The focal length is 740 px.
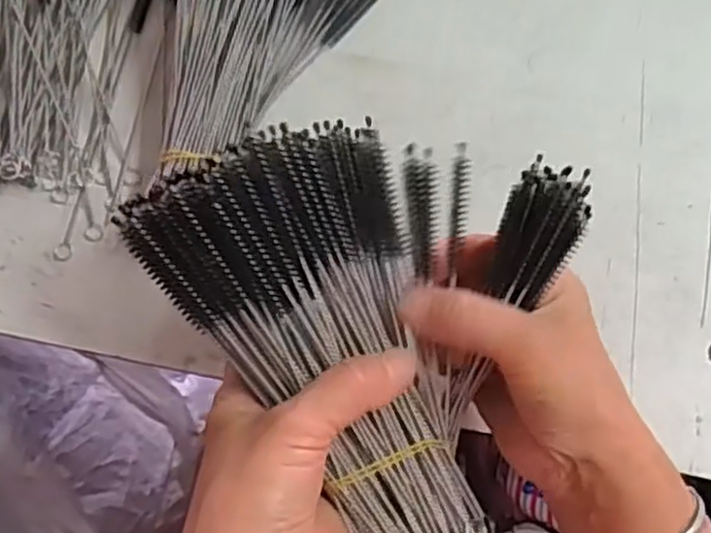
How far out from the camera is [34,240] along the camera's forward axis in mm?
446

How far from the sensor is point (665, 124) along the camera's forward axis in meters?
0.414

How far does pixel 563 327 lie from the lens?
0.295m

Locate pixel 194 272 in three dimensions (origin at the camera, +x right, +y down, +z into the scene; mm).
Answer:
(-59, 2, 291)

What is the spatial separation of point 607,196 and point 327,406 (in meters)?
0.223

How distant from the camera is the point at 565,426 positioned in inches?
11.19

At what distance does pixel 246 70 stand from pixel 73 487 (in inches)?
15.52

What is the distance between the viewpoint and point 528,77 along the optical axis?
43.9 centimetres

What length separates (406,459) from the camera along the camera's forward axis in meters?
0.310

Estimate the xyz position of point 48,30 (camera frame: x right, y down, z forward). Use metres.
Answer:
(-0.179, -0.141, 0.464)

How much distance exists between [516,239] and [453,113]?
0.165m

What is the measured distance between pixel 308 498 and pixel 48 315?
23.3 cm

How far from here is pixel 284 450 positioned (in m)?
0.272

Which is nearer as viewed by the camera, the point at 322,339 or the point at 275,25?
the point at 322,339

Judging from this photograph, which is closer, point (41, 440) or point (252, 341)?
point (252, 341)

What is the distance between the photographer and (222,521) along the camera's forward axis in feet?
0.864

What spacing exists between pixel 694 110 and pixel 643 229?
3.25 inches

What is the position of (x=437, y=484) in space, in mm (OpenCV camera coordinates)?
(36, 93, 317)

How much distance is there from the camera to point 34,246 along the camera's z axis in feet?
1.458

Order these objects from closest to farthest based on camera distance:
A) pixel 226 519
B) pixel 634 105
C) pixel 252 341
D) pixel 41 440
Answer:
1. pixel 226 519
2. pixel 252 341
3. pixel 634 105
4. pixel 41 440

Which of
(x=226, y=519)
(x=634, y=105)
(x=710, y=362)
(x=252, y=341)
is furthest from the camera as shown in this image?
(x=634, y=105)

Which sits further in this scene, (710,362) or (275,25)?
(275,25)

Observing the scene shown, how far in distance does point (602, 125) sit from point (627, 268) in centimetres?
8.9
